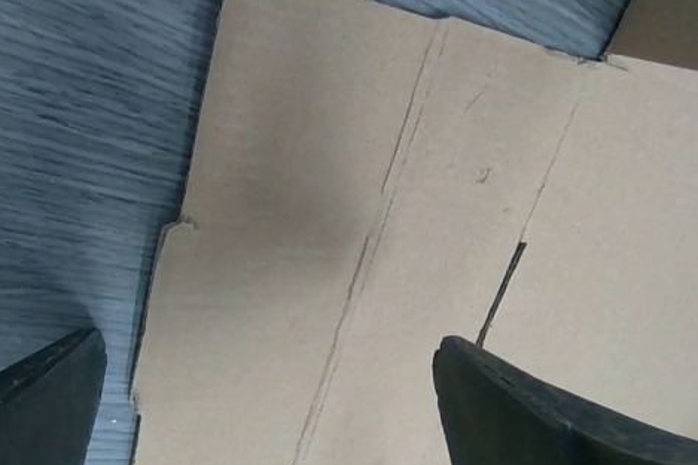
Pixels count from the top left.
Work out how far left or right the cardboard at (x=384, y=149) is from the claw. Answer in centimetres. It comes to 3.3 centimeters to the right.
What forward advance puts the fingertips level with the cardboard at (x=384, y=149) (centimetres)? 4.6 centimeters in the pointing direction.
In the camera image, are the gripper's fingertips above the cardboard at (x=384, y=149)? No.
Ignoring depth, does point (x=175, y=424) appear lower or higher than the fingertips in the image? Point (x=175, y=424) is lower in the image.
